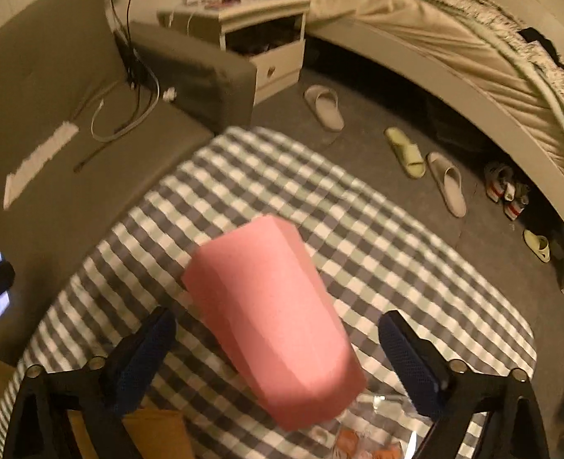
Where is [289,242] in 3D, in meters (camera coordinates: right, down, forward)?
(0.003, 0.006, 0.115)

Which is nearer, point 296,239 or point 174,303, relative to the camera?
point 296,239

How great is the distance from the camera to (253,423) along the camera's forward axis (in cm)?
12.0

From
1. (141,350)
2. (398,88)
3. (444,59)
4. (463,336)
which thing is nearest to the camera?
(141,350)

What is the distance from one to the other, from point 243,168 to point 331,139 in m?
0.811

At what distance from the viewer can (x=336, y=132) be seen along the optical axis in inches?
36.99

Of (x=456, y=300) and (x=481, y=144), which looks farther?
(x=481, y=144)

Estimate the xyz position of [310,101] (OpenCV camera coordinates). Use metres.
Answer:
(0.122, -0.550, 0.997)

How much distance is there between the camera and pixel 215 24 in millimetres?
549

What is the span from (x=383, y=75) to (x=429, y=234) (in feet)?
4.351

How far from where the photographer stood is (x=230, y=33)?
0.723 metres

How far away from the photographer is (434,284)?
0.536 feet

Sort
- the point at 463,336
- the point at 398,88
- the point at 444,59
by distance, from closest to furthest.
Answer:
the point at 463,336, the point at 444,59, the point at 398,88

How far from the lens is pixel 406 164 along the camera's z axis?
34.07 inches

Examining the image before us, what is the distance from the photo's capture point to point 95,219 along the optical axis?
0.400 metres

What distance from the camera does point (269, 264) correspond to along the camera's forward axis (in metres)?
0.106

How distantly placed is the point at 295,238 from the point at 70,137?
2.400ft

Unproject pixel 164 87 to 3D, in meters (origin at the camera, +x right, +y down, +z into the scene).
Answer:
(-0.303, -0.373, 0.541)

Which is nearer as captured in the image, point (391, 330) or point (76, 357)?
point (391, 330)

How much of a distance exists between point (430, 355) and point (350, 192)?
14.4 centimetres

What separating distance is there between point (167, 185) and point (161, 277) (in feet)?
0.244

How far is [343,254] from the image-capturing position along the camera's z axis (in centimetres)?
17.0

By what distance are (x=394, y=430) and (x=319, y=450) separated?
2.04 inches
